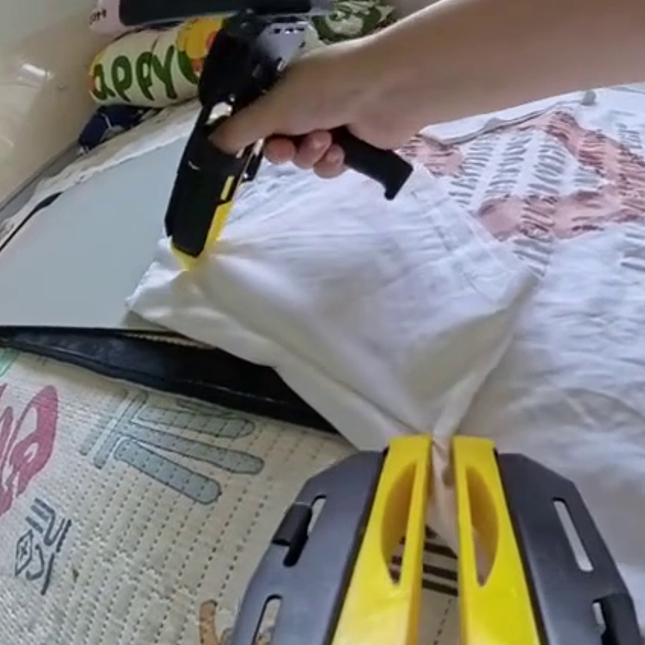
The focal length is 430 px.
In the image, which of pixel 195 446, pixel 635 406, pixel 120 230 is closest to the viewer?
pixel 635 406

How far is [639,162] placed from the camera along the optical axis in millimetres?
372

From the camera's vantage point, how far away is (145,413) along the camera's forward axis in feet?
1.251

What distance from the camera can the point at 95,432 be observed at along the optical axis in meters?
0.393

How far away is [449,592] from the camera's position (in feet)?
0.575

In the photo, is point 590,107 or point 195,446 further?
point 590,107

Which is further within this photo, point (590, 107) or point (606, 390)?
point (590, 107)

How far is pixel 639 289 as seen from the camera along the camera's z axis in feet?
0.843

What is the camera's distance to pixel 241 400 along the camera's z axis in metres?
0.332

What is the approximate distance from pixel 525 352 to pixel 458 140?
1.154 feet

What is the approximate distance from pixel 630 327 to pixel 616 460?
0.335ft

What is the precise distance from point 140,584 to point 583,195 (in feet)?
1.591

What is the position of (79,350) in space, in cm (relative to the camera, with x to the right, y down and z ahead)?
(-29.7, 1.8, 49.9)

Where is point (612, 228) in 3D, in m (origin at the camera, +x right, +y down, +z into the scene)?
(0.232, -0.092, 0.307)

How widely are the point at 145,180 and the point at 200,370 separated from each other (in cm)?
70.0

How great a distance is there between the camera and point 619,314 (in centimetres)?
24.9

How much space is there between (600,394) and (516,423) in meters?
0.057

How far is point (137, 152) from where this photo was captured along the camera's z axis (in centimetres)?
129.8

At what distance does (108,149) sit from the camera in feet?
5.573

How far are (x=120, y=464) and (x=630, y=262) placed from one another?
0.445m

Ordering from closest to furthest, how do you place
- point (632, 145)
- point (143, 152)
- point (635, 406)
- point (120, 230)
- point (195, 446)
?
point (635, 406) < point (195, 446) < point (632, 145) < point (120, 230) < point (143, 152)

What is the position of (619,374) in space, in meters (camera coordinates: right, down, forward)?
(0.178, 0.024, 0.218)

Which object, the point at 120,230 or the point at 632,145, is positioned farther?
the point at 120,230
